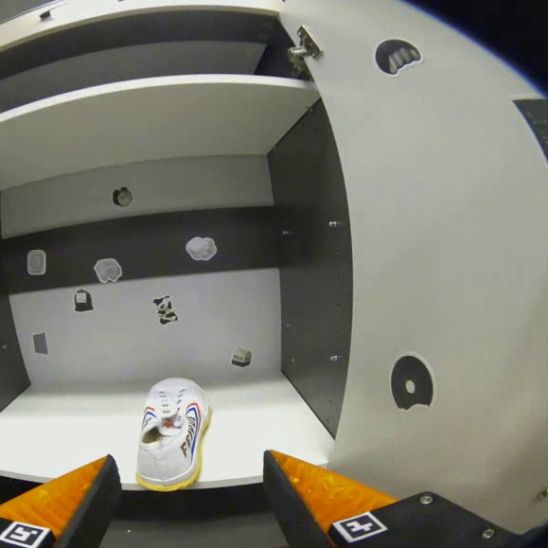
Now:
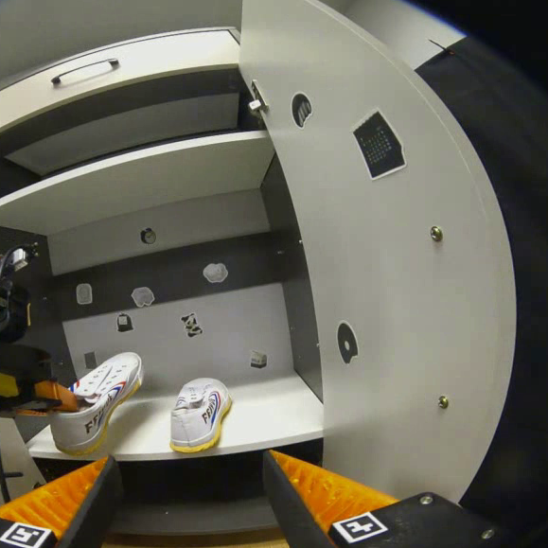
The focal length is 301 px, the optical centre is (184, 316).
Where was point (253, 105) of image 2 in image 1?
[294, 51]
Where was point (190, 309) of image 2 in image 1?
[165, 291]
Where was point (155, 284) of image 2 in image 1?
[125, 256]
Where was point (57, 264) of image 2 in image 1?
[8, 225]
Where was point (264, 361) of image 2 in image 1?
[248, 358]
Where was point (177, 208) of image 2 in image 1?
[163, 166]
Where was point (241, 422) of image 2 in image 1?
[222, 439]
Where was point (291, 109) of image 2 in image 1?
[373, 55]
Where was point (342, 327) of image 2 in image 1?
[407, 360]
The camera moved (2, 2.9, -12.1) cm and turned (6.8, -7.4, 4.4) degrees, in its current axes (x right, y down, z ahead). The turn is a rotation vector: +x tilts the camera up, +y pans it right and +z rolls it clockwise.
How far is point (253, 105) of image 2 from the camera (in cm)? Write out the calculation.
In image 1: (294, 51)
Lens distortion: too large to triangulate
Estimated depth ≈ 31.0 cm
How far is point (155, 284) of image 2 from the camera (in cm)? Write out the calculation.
In image 1: (125, 256)
Lens distortion: too large to triangulate
Estimated depth ≈ 63.9 cm
